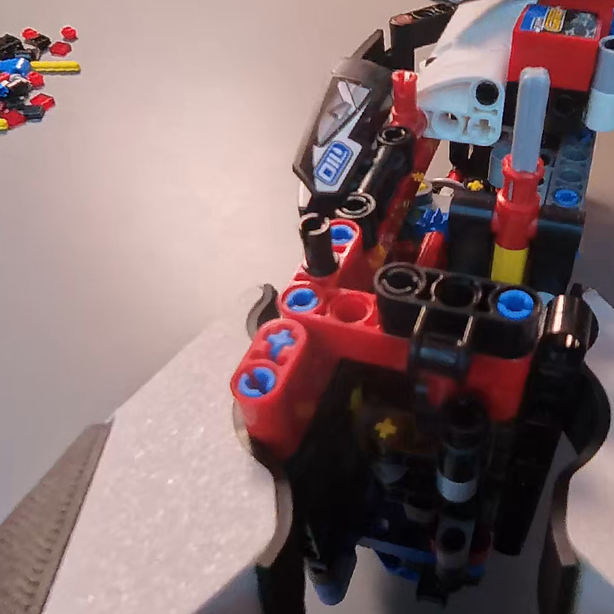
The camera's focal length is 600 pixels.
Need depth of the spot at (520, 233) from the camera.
101 mm
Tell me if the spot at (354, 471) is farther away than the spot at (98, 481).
yes
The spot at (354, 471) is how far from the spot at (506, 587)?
87 mm
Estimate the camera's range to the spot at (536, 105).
96 mm
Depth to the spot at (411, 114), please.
125 mm
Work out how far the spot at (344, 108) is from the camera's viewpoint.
123 mm
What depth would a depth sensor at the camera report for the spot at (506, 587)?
160 mm
